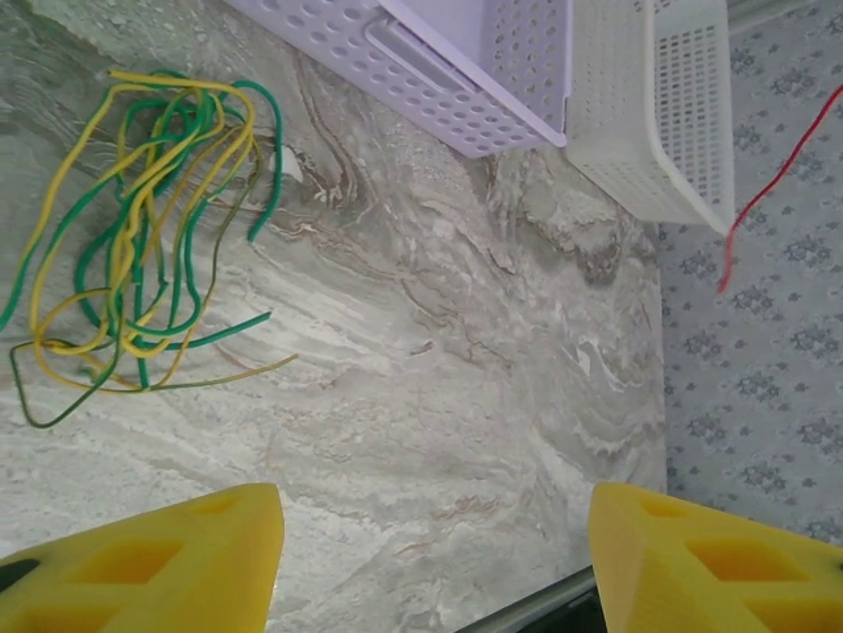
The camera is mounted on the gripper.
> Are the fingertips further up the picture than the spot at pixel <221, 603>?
Yes.
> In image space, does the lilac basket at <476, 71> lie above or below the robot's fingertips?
Above.
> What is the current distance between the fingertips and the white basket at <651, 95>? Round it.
18 inches.
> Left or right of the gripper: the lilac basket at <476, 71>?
Right.
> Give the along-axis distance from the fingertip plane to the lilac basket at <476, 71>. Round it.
10 inches.
